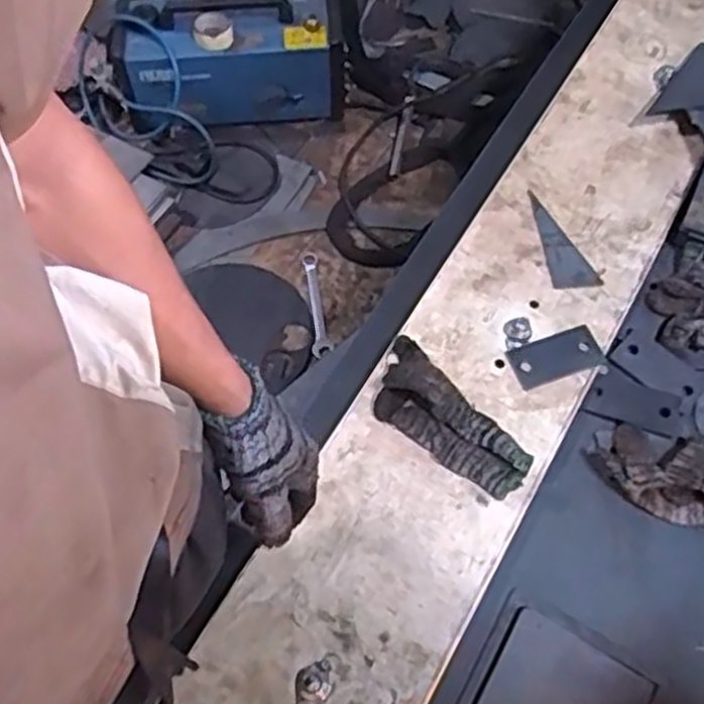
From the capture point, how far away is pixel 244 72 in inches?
82.23

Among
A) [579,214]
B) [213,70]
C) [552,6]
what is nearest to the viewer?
[579,214]

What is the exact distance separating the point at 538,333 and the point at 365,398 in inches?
8.41

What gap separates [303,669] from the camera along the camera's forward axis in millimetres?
749

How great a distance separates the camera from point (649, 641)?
0.784 m

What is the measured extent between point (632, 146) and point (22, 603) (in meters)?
0.956

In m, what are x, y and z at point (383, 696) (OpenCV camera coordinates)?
(0.028, 0.312, 0.742)

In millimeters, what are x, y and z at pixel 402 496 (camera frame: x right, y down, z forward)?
(52, 148, 831)

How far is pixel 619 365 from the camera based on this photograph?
0.917 metres

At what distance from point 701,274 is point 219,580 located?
660 mm

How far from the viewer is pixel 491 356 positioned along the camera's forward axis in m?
0.905

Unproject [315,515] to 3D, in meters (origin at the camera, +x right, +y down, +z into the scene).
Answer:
(-0.038, 0.165, 0.815)

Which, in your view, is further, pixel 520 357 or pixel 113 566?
pixel 520 357

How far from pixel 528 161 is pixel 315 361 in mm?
950

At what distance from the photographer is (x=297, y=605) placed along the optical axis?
0.778 m

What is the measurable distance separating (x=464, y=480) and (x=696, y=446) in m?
0.247

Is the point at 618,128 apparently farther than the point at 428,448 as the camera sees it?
Yes

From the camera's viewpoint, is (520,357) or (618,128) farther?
(618,128)

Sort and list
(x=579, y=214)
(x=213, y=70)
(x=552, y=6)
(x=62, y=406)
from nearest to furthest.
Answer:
(x=62, y=406), (x=579, y=214), (x=213, y=70), (x=552, y=6)

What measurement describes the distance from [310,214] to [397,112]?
16.19 inches

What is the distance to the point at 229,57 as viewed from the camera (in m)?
2.048

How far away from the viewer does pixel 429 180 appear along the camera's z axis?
211.9 centimetres

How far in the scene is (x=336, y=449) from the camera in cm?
85.2
